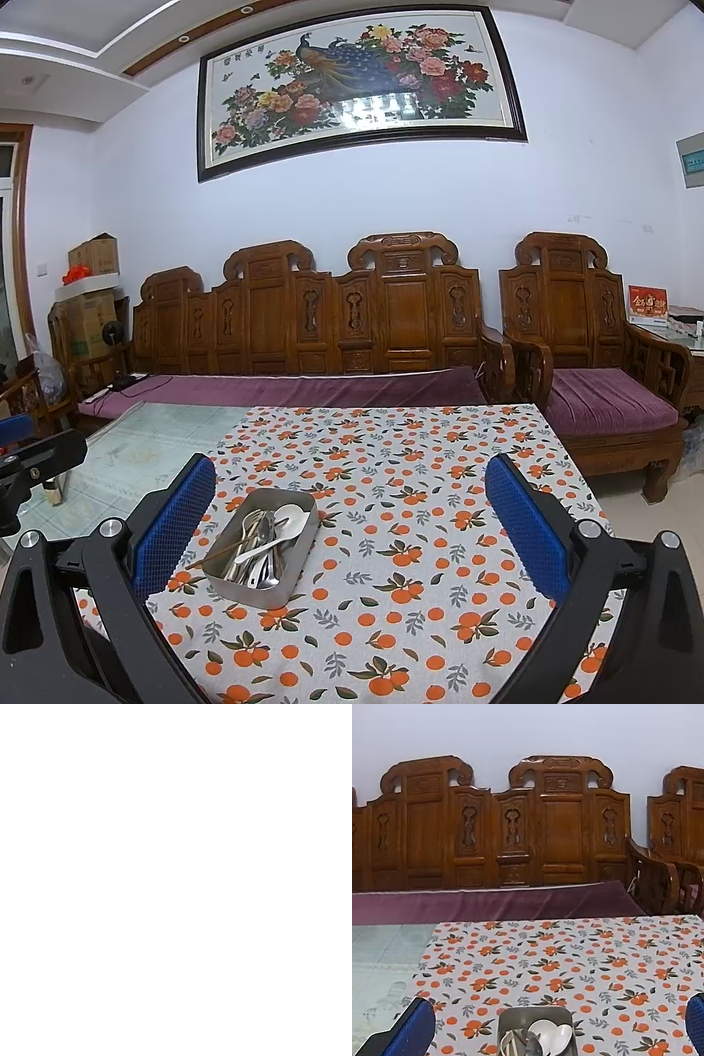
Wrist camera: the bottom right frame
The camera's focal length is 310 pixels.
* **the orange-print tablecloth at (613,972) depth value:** 26 in
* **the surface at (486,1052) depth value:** 18 in
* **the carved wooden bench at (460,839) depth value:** 61 in
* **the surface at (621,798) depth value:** 60 in
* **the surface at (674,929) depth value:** 34 in
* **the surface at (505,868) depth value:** 61 in
